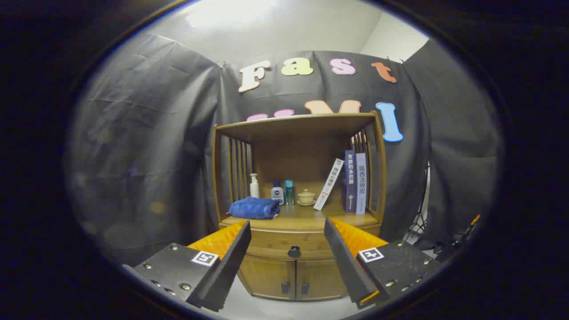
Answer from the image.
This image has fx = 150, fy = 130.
Input: Is the folded blue towel less than 300 mm away from where the picture was taken? (Y/N)
Output: N
Input: At which pixel can you see a closed drawer, and how far away, in mm?
Output: (291, 242), 385 mm
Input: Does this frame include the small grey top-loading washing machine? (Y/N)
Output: N
Input: At which pixel can you see the small lidded cup, and how far away, in mm?
Output: (306, 197), 632 mm
Input: Looking at this photo, is pixel (322, 60) or pixel (295, 257) farther from where the picture was taken?
Output: pixel (322, 60)
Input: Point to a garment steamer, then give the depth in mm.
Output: not visible
